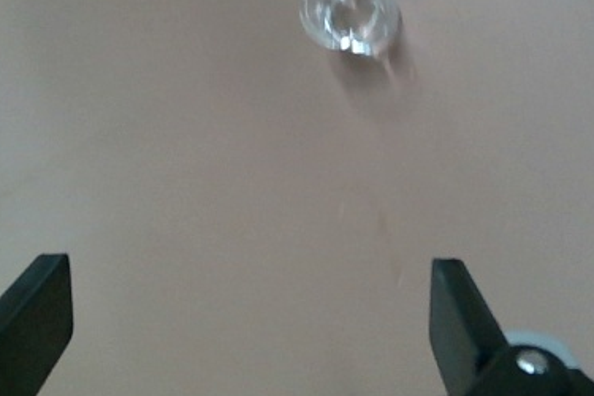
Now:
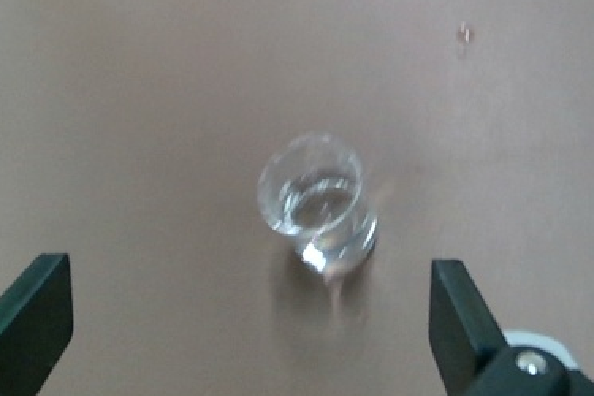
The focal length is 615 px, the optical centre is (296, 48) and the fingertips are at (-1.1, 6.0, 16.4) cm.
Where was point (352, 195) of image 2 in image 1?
out of view
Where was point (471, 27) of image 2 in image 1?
out of view
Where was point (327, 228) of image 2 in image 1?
[367, 30]
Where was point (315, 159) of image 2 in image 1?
out of view
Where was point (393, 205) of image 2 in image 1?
out of view
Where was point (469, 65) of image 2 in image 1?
out of view
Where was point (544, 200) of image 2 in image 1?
out of view
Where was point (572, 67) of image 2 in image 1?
out of view
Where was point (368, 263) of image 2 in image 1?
[401, 33]
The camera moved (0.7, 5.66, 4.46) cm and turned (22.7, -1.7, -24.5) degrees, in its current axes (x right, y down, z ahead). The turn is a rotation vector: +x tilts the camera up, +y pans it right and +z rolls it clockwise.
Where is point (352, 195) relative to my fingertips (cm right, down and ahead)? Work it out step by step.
In image 1: out of view, so can't triangulate
Estimated depth: about 32.4 cm
Right of the camera = (x - centre x) * depth / focal length = (352 - 296) * 32.4 / 615 = 3.0 cm
Down from the camera = (y - centre y) * depth / focal length = (195 - 48) * 32.4 / 615 = 7.7 cm
From the fingertips = (right, down, depth) - fingertips = (3.0, 7.7, 32.4) - (-1.1, 6.0, 16.4) = (4.1, 1.7, 16.0) cm
Between the fingers? no
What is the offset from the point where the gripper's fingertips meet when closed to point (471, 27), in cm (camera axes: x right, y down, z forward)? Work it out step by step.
In image 1: out of view, so can't triangulate
Estimated depth: about 38.1 cm
Right of the camera = (x - centre x) * depth / focal length = (471 - 296) * 38.1 / 615 = 10.8 cm
Down from the camera = (y - centre y) * depth / focal length = (27 - 48) * 38.1 / 615 = -1.3 cm
From the fingertips = (right, down, depth) - fingertips = (10.8, -1.3, 38.1) - (-1.1, 6.0, 16.4) = (11.9, -7.3, 21.7) cm
Between the fingers? no
